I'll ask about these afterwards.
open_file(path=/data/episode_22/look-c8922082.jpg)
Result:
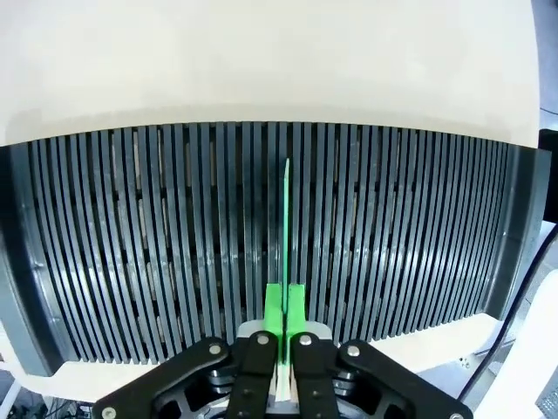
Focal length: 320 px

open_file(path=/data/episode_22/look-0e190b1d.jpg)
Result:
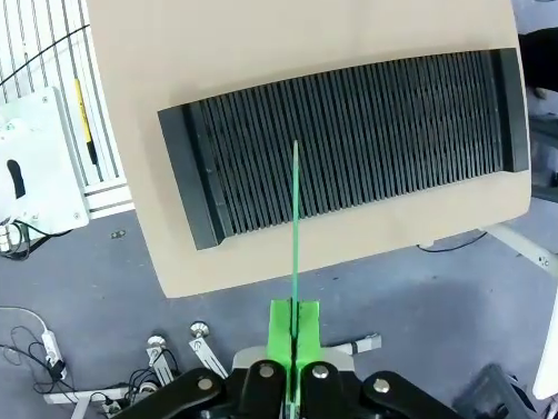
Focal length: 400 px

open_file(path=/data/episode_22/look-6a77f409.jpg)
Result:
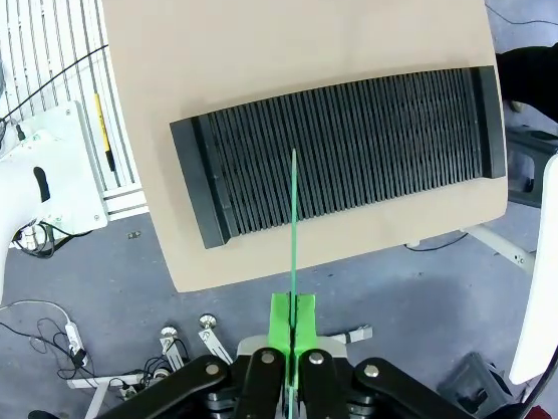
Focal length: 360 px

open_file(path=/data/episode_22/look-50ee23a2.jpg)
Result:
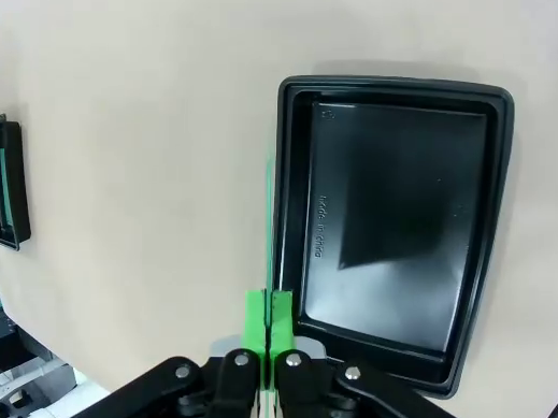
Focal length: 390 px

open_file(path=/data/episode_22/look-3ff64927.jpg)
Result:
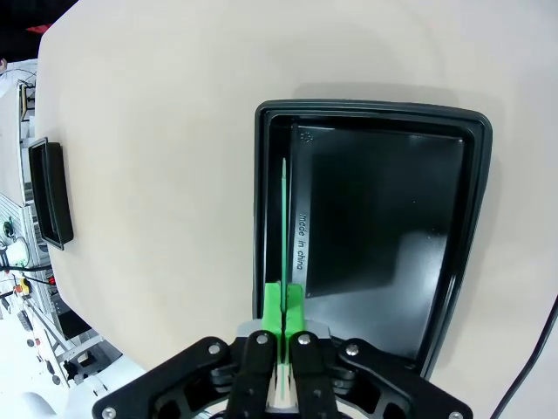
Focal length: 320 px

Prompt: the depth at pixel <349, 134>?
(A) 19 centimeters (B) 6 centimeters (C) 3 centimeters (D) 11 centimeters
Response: (A)

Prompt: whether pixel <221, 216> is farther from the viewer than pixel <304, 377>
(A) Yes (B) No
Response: (A)

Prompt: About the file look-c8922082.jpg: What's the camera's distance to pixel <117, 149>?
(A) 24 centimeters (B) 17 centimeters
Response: (B)

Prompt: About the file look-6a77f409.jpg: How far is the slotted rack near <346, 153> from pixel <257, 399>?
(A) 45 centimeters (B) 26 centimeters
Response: (A)

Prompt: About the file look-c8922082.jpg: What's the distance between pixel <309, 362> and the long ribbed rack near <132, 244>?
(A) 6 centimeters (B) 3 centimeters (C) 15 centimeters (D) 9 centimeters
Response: (C)

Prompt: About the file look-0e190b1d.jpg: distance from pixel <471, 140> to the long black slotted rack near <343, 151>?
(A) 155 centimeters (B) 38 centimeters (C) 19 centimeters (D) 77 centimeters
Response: (C)

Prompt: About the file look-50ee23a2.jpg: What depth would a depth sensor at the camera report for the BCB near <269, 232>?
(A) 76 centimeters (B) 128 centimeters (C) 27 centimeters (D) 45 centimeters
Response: (C)

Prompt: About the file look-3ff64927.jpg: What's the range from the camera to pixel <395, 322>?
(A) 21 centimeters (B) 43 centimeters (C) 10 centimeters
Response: (A)

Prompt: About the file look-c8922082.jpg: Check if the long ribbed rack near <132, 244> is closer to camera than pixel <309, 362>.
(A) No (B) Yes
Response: (A)

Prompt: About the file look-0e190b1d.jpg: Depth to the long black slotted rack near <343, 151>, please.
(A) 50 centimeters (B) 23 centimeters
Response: (A)

